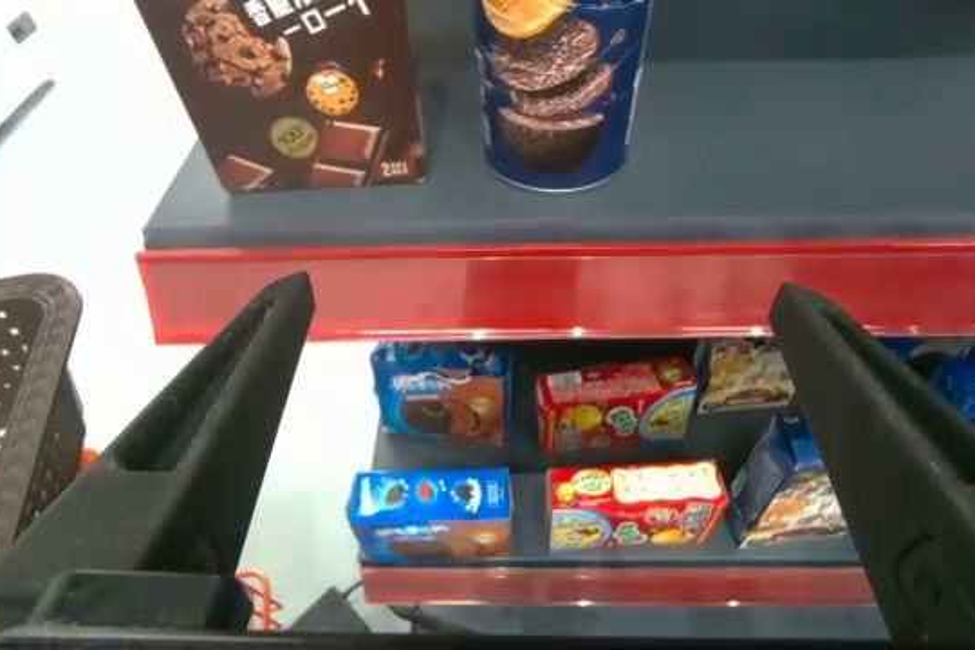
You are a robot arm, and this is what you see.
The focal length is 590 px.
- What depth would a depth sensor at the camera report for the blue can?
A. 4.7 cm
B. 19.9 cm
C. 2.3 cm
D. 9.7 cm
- B
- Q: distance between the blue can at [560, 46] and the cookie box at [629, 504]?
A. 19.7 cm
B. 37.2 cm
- B
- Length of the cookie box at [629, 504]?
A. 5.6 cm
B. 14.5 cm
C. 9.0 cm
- B
